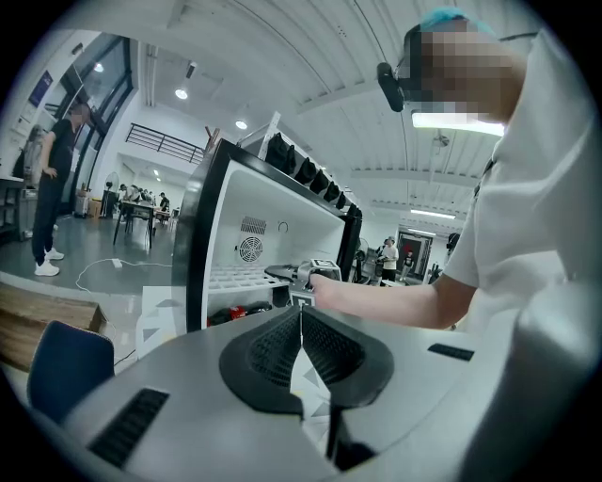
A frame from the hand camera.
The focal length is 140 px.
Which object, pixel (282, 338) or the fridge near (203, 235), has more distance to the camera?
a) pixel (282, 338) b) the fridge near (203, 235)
b
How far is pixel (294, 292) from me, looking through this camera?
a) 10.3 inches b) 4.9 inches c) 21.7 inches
a
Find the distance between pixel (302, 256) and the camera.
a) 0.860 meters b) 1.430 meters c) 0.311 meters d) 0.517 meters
d
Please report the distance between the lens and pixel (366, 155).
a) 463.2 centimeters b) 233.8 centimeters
b
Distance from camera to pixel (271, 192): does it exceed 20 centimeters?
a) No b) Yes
b
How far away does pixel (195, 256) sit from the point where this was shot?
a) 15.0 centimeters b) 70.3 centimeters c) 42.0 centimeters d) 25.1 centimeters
a
